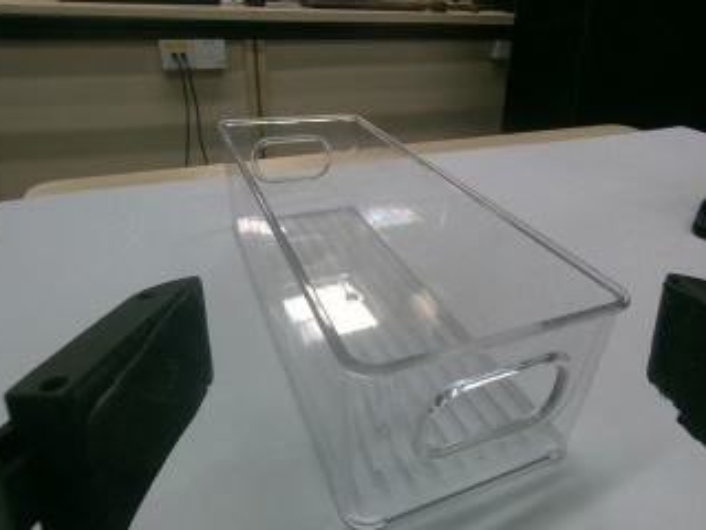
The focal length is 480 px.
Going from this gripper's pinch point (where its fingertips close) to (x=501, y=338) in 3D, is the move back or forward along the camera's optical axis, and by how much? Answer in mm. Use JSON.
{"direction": "forward", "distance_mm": 23}

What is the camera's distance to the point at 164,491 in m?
0.186

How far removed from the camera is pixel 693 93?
1.146 m

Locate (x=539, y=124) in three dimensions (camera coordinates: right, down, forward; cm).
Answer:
(61.9, -46.5, 154.7)

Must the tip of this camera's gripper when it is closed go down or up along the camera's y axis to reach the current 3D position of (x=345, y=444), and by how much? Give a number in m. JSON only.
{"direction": "down", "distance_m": 0.046}

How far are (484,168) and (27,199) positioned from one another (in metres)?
0.408

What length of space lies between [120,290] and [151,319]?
244mm

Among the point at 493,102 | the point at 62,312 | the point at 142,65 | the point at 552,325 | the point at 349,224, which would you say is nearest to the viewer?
the point at 552,325

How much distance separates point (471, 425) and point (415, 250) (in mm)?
126

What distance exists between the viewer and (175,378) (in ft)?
0.260

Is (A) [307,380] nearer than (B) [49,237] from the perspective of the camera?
Yes

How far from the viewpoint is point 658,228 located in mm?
368

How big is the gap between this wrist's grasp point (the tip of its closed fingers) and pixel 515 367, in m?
0.050

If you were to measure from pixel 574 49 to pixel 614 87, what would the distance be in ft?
0.575

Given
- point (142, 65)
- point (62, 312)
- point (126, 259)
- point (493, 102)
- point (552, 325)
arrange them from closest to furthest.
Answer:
point (552, 325) < point (62, 312) < point (126, 259) < point (142, 65) < point (493, 102)

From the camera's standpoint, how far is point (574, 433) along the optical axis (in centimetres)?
19.5

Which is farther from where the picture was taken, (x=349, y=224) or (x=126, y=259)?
(x=349, y=224)

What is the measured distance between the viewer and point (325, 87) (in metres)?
1.593

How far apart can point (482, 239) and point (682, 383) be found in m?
0.144

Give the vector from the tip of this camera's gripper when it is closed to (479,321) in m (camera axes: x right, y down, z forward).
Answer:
(0.048, 0.021, 0.128)

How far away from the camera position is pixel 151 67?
1.335 meters

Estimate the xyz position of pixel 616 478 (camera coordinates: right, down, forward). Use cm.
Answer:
(10.2, 8.2, 17.7)

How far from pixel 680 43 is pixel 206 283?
54.59 inches

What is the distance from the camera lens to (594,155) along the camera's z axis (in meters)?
0.521

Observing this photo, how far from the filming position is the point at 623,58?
4.338 feet

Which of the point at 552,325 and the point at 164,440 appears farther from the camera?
the point at 552,325

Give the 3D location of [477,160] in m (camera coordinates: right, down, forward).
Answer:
(0.132, -0.110, 0.497)
